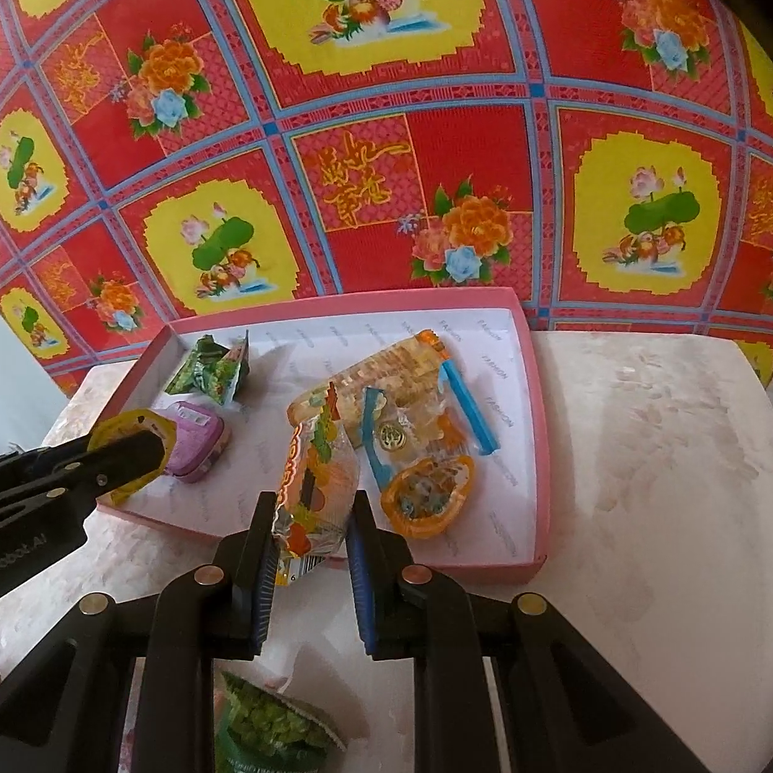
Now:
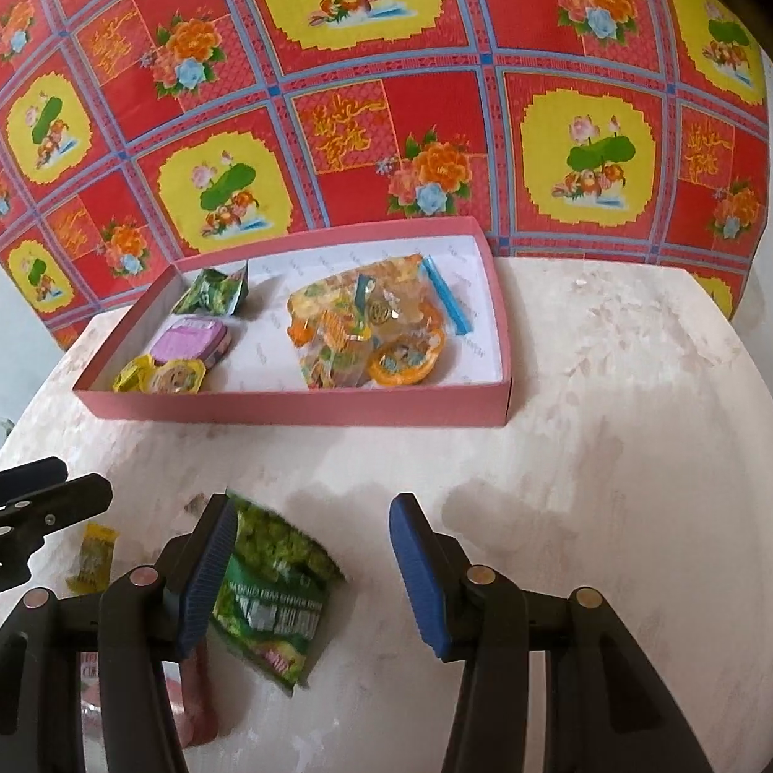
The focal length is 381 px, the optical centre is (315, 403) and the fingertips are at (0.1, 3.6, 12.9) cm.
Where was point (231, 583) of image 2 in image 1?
[229, 759]
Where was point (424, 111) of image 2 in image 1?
[458, 156]
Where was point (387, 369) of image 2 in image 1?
[404, 513]
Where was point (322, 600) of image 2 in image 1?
[318, 764]
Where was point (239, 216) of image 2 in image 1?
[238, 277]
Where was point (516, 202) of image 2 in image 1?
[561, 268]
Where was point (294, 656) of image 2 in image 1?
out of view
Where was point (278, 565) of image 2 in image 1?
[275, 743]
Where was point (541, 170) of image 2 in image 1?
[593, 231]
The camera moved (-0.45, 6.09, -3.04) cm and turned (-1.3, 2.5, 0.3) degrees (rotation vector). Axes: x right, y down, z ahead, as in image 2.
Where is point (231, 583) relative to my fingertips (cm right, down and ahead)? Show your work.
In image 1: (229, 759)
Lens distortion: too large to triangulate
Estimated depth: about 12.0 cm
Right of the camera: about -2.9 cm
Down from the camera: about 6.3 cm
From the fingertips = (right, down, depth) - fingertips = (-2.9, 6.3, 12.0) - (0.1, 3.6, 12.9) = (-3.0, 2.7, -0.9) cm
Would the fingertips close on that exact spot? no
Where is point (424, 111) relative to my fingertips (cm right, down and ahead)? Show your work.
In image 1: (458, 156)
Lens distortion: too large to triangulate
Estimated depth: about 19.4 cm
Right of the camera: about 7.4 cm
Down from the camera: about -19.9 cm
From the fingertips = (right, down, depth) - fingertips = (7.4, -19.9, 19.4) - (0.1, 3.6, 12.9) = (7.3, -23.5, 6.5) cm
Would the fingertips close on that exact spot? no
